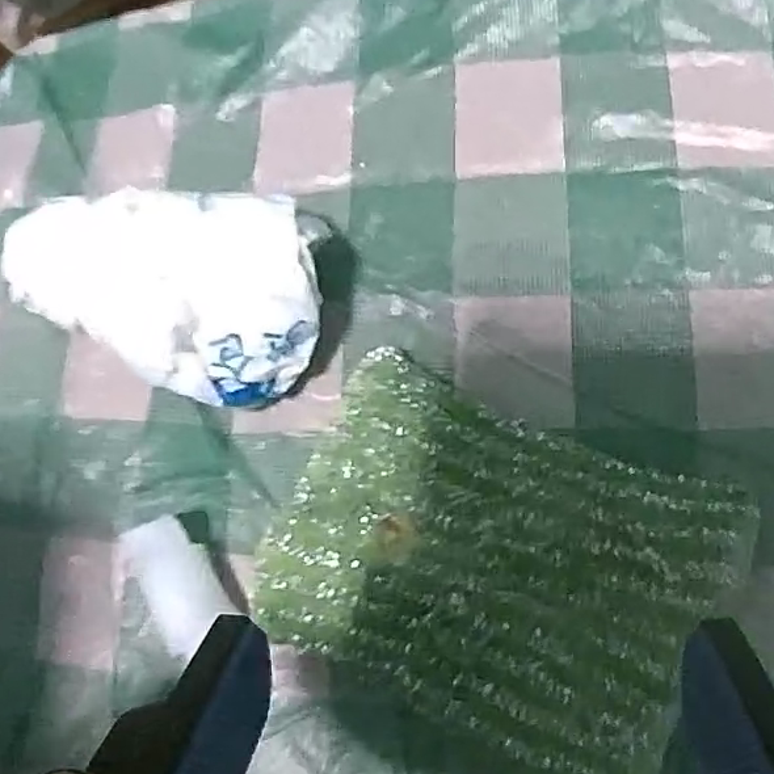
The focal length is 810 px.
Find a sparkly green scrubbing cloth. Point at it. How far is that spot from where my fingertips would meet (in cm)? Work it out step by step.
Where the fingertips would meet: pixel (482, 656), depth ≈ 12.9 cm
Sparkly green scrubbing cloth: pixel (526, 581), depth ≈ 17.9 cm
Forward = object depth - fingertip depth = 17.9 - 12.9 = 5.0 cm
Right of the fingertips ≈ 1.0 cm
Down from the fingertips ≈ -0.3 cm
Distance = √(forward² + right² + down²) = √(5.0² + 1.0² + (-0.3)²) = 5.1 cm
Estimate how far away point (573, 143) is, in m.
0.209
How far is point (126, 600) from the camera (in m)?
0.200
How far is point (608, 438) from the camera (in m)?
0.195
